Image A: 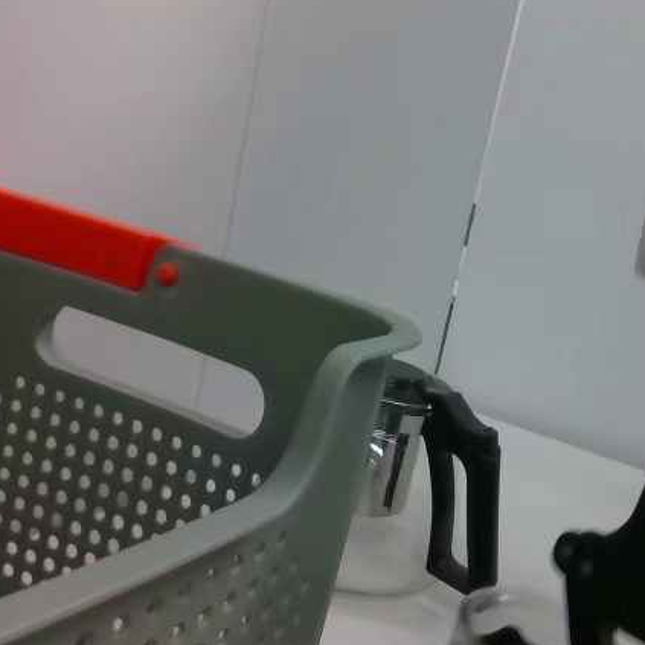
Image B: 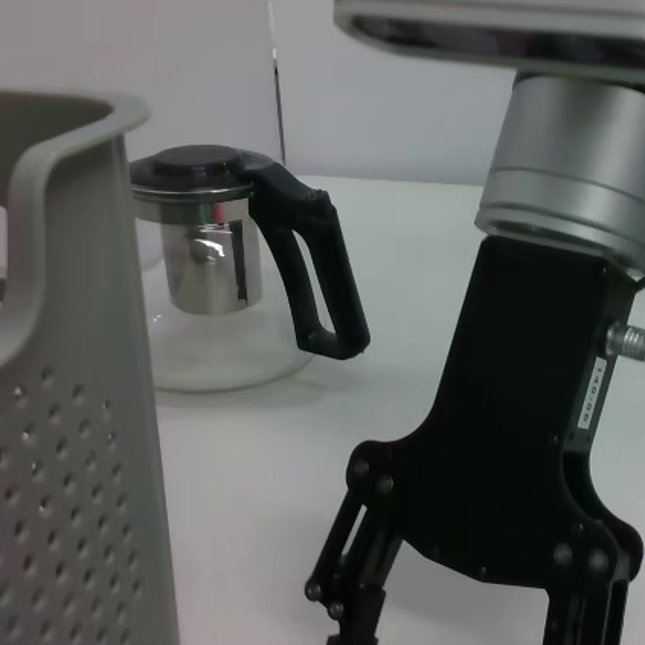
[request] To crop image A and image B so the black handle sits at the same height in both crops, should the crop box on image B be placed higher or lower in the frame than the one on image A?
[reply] Higher.
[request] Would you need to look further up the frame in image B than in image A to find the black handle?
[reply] Yes.
